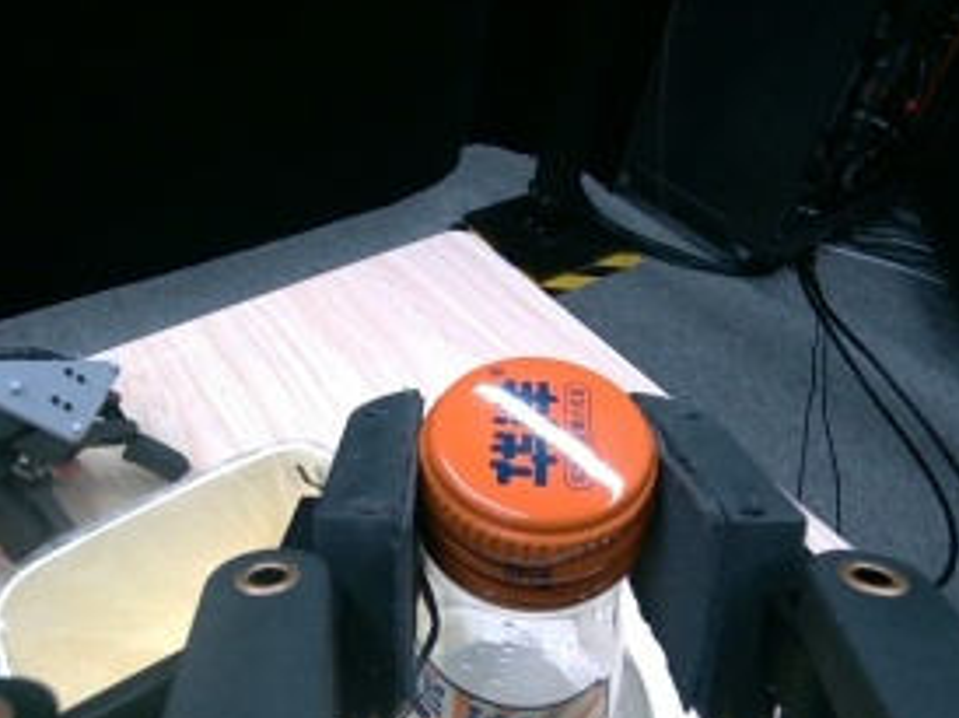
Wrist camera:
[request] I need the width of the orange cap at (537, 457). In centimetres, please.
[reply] ~2.5 centimeters
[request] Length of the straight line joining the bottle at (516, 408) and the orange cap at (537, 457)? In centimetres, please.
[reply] ~0.8 centimeters
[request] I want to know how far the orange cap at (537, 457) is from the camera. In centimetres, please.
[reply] ~8.5 centimeters
